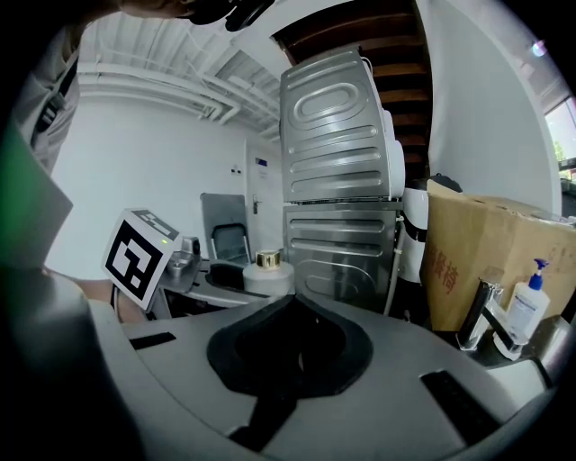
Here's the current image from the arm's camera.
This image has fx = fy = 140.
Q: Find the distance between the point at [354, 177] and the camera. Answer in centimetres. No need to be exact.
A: It's 47 centimetres away.
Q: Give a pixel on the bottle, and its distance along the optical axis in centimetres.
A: [267, 273], 15 centimetres
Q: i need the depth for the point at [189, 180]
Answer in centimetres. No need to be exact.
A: The camera is 134 centimetres from the point at [189, 180].
